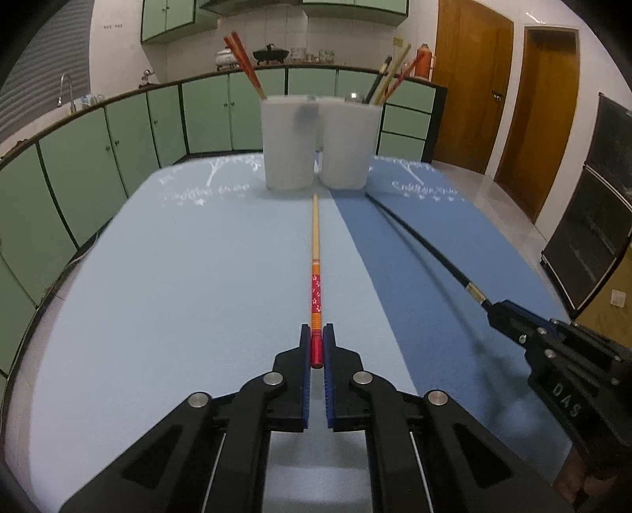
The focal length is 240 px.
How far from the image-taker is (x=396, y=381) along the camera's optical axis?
141 mm

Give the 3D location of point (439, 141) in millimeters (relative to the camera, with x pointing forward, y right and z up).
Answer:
(2017, 1280, 1315)

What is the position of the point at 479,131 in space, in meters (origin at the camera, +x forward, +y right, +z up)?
(1.825, 1.730, 1.448)

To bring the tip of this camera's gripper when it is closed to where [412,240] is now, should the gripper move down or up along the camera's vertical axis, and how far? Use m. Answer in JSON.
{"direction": "up", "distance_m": 0.065}

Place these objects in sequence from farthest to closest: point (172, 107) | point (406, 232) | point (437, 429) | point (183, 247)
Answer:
point (172, 107) > point (406, 232) > point (183, 247) > point (437, 429)

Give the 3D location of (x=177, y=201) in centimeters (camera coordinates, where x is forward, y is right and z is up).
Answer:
(28.9, -19.4, 9.4)

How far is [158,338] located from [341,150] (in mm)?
288

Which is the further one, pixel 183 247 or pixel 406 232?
pixel 406 232

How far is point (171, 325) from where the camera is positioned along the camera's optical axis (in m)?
0.159

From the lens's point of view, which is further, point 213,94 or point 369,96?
point 213,94

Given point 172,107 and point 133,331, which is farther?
point 172,107

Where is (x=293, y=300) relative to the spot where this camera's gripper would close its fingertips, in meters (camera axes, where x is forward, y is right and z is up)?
(0.056, -0.017, 0.010)

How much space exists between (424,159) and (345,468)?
2.074m

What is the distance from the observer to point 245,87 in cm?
141.4

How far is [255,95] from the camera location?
1469 millimetres

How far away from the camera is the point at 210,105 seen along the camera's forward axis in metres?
1.521

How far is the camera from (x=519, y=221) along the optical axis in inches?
56.63

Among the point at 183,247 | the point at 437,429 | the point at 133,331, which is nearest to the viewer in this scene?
the point at 437,429

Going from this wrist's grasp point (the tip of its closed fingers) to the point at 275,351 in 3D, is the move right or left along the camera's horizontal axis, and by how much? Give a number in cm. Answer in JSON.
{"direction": "left", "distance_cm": 2.7}

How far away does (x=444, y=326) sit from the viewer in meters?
0.173

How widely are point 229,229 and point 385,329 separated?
0.184 metres

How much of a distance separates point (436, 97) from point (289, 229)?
1.873 metres

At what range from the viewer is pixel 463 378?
140mm

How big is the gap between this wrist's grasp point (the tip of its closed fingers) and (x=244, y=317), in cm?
6.7

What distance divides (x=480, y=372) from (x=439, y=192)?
0.996ft

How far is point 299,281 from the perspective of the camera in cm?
20.0

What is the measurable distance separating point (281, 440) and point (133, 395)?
10.7 cm
